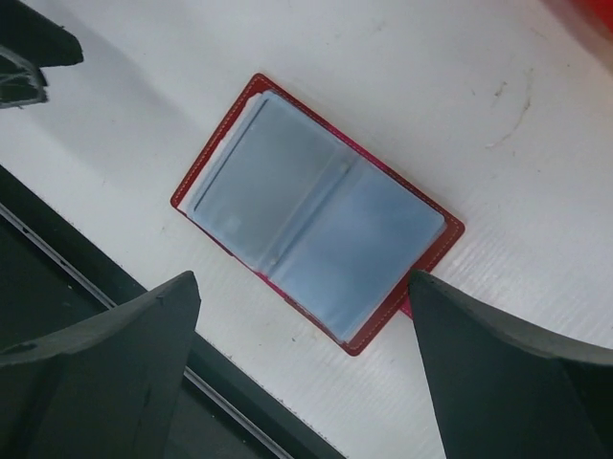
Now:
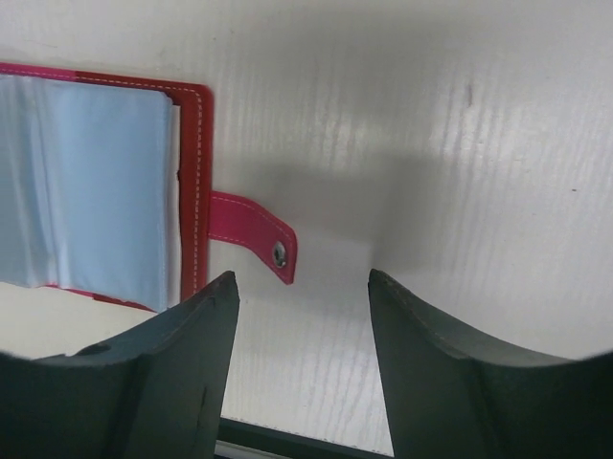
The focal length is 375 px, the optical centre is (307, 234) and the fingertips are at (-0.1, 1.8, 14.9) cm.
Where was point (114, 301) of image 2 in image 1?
[298, 309]
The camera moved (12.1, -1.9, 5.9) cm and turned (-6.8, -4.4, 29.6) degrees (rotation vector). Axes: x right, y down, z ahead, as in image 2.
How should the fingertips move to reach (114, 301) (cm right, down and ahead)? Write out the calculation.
Match in image 1: (298, 309)
Lens distortion: small
Corrected for the turn = (298, 309) rotated by (6.8, 4.4, -29.6) degrees = (352, 253)
Shift in x = 352 - 114 = 238 px
Pixels from centre = 352 - 307 = 45 px
Depth = (focal length * move right - pixels from centre * move ahead) / shift = (375 * 12.1 - 45 * 5.9) / 238 = (4537.5 - 265.5) / 238 = 4272 / 238 = 17.9 cm
Right of the camera = (x - centre x) * depth / focal length = (114 - 307) * 17.9 / 375 = -9.2 cm
Down from the camera = (y - centre y) * depth / focal length = (301 - 234) * 17.9 / 375 = 3.2 cm
Offset = (right, down, depth) - fingertips = (-9.2, 3.2, 17.9) - (-0.1, 1.8, 14.9) = (-9.1, 1.4, 3.0) cm
Is that point where the fingertips would close? no
